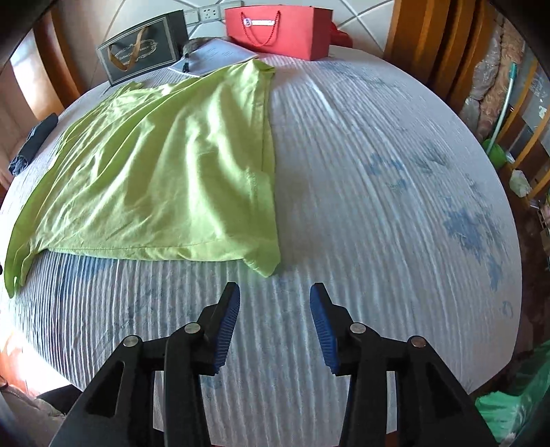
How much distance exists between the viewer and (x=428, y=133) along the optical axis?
24.8 cm

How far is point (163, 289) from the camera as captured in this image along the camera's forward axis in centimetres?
15.4

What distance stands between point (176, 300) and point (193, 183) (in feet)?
0.35

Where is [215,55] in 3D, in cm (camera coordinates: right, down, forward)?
(-14.9, -45.2, 38.0)

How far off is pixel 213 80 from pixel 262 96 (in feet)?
0.36

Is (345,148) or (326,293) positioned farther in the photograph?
(345,148)

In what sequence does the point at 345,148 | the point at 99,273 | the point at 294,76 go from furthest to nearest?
1. the point at 294,76
2. the point at 345,148
3. the point at 99,273

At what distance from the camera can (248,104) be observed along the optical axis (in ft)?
0.84

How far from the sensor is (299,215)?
0.18m

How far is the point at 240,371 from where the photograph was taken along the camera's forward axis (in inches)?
4.95

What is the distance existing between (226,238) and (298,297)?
0.07 meters

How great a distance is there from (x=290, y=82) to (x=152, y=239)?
0.33 meters

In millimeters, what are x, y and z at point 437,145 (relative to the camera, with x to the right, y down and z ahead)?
(254, -137, 235)

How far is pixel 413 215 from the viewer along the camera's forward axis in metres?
0.18

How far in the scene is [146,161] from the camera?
0.21 m

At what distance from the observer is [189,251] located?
16.3 cm

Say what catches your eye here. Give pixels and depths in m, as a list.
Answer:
- shirt (165,179): 0.198 m

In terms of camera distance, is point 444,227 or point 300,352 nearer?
point 300,352
